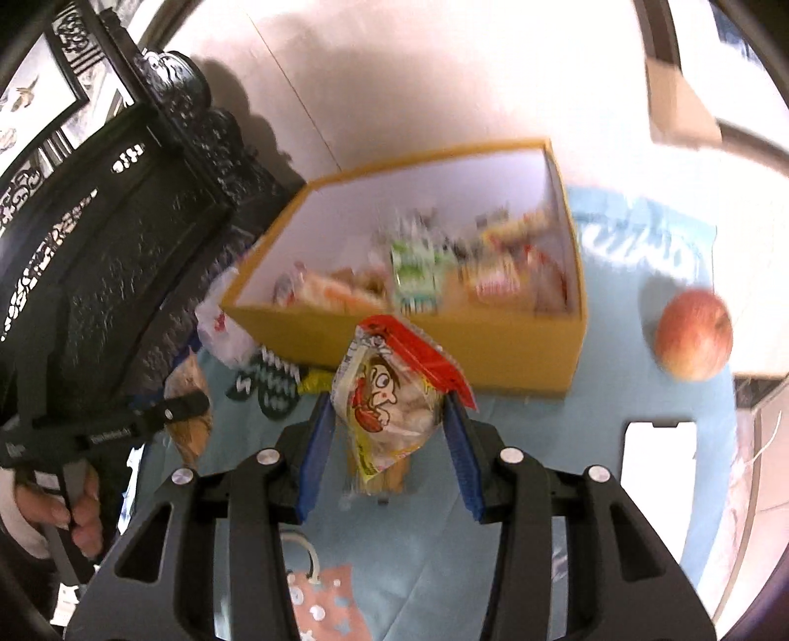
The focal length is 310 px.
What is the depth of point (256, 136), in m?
0.43
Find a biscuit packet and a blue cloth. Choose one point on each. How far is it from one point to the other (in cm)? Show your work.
Biscuit packet: pixel (393, 379), depth ≈ 10.9 cm
Blue cloth: pixel (423, 561), depth ≈ 18.5 cm
Difference in the image plane ≈ 17.0 cm
Depth difference = 18.5 - 10.9 = 7.6 cm
Total distance = sqrt(difference in the image plane^2 + depth difference^2) = sqrt(17.0^2 + 7.6^2) = 18.6 cm
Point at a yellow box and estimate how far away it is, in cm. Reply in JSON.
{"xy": [502, 350], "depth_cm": 17.7}
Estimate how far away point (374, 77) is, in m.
0.30
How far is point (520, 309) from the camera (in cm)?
19.0
